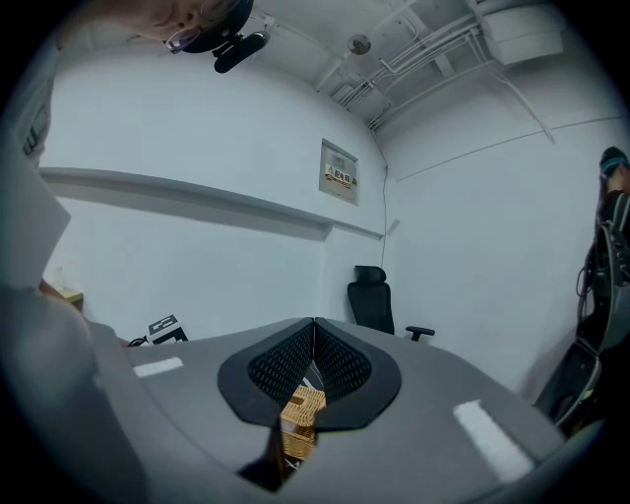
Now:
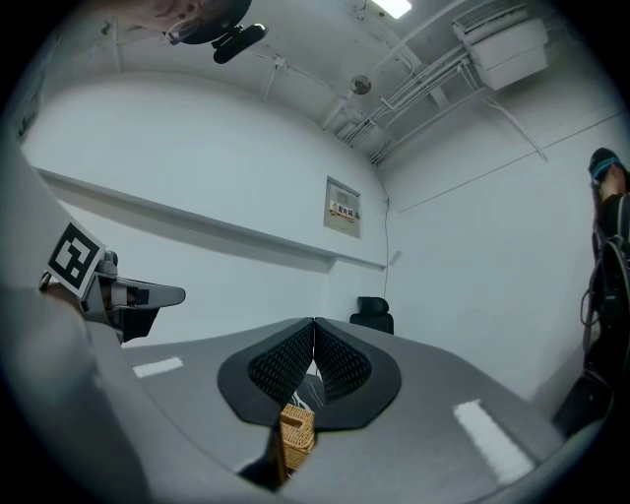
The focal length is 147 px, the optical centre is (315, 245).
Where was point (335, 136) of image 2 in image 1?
[330, 98]
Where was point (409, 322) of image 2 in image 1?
[407, 292]
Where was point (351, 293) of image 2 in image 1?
[348, 262]
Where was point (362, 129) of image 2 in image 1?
[360, 92]
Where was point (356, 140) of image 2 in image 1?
[353, 103]
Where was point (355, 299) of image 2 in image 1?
[352, 268]
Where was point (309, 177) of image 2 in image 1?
[302, 139]
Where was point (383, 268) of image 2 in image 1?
[380, 237]
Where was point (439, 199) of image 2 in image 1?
[440, 168]
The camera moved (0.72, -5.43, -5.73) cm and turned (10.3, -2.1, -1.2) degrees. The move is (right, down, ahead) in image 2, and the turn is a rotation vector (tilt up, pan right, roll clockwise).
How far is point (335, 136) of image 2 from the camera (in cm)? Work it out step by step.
Match in image 1: (330, 98)
Lens distortion: too large to triangulate
Estimated depth ≈ 159.9 cm
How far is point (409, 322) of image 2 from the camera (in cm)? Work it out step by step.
Match in image 1: (407, 292)
Lens distortion: too large to triangulate
Estimated depth ≈ 117.8 cm
